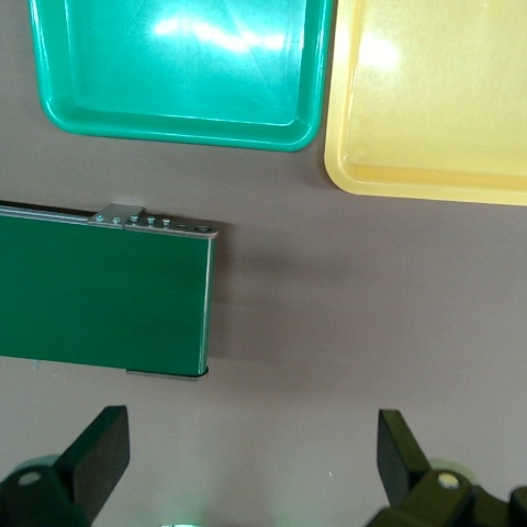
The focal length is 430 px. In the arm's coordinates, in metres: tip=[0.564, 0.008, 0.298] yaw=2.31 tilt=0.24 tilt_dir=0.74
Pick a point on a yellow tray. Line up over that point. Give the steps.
Yellow tray: at (491, 101)
Going straight down, the gripper lands at: (270, 222)
Gap right in the image ≈ 0.211 m
Gap up in the image ≈ 0.119 m
Image right, in the arm's axes = (cos(yaw), sin(yaw)) = (cos(2.31), sin(2.31)) = (-0.674, 0.739)
Image up, in the arm's axes = (-sin(yaw), cos(yaw)) = (-0.739, -0.674)
Move = gap right × image right + gap up × image up = 0.211 × (-0.674, 0.739) + 0.119 × (-0.739, -0.674) = (-0.230, 0.076) m
Target = tip + move = (0.564, 0.008) + (-0.230, 0.076) = (0.334, 0.084) m
Length of the move = √((-0.230)² + 0.076²) = 0.242 m
Already lined up (within 0.02 m)? 0.242 ≥ 0.02, so no
